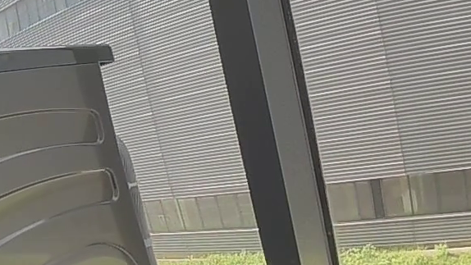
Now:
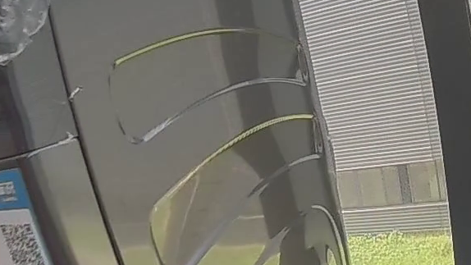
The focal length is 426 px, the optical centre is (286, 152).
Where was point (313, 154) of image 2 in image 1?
[104, 201]
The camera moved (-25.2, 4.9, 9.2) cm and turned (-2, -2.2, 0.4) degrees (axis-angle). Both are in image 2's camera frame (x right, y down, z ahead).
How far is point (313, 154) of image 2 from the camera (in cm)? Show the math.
In image 1: (104, 201)
Lens distortion: too large to triangulate
Estimated depth: about 46.7 cm
